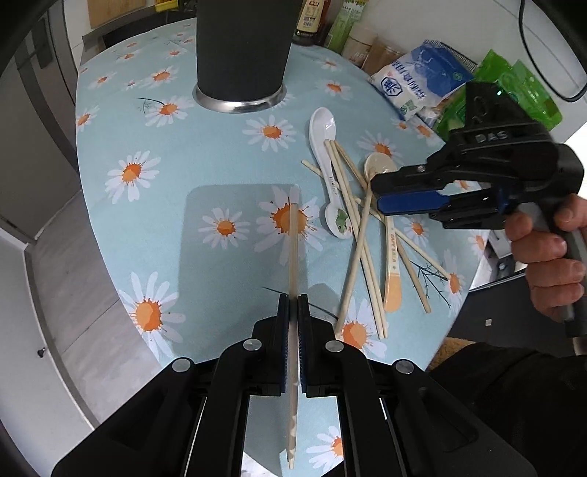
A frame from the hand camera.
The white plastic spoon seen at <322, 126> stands 2.4 centimetres high.
